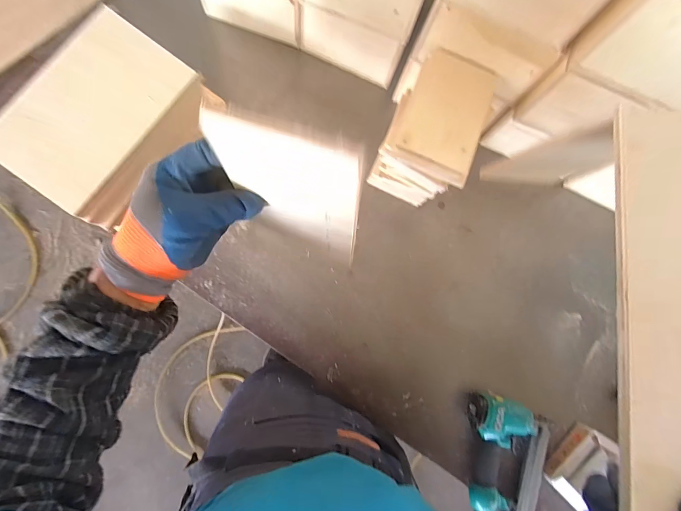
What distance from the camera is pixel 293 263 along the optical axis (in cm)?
64.0

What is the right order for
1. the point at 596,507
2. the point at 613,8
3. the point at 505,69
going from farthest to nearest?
the point at 505,69
the point at 613,8
the point at 596,507

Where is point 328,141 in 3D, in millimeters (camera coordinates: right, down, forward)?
(-25, -240, 720)

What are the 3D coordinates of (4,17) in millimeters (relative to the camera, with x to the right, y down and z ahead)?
(-568, -401, 576)

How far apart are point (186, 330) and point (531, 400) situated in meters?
1.170

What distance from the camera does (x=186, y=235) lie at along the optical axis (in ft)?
0.915

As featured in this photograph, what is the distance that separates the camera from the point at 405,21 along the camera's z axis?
1.895ft

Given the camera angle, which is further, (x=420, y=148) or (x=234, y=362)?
(x=234, y=362)

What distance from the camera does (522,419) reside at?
1.930 feet

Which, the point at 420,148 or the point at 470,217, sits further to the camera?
the point at 470,217

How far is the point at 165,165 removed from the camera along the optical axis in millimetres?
285

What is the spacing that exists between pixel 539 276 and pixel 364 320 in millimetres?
372

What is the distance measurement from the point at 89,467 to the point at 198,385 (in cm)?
111.0

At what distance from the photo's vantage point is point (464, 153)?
52.9 cm

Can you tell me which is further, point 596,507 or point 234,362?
point 234,362

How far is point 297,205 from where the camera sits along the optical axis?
32.6 cm

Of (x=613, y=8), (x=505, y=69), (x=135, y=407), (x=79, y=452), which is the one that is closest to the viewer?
(x=79, y=452)

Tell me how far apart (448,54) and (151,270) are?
0.548 m

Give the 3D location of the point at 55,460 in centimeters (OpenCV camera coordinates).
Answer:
(-22.4, 16.1, 26.8)

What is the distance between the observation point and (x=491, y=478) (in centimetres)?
59.7

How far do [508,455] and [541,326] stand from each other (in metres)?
0.251

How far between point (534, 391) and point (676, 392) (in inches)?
14.16

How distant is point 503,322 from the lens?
2.232ft
